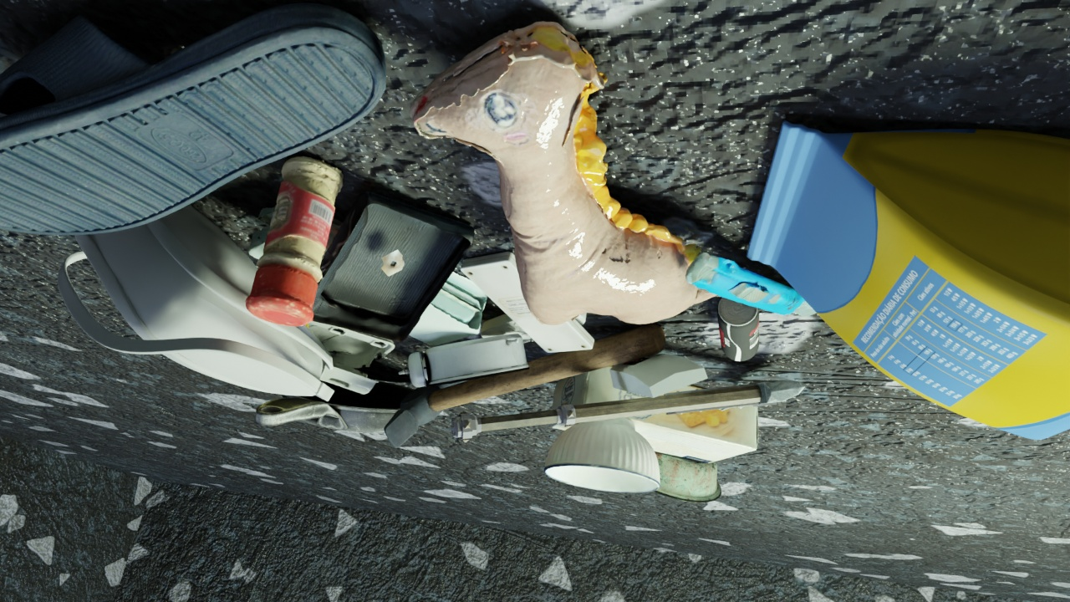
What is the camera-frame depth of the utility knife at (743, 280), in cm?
54.0
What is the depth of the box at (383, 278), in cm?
62.4
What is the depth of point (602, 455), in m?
0.76
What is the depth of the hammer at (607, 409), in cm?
69.8
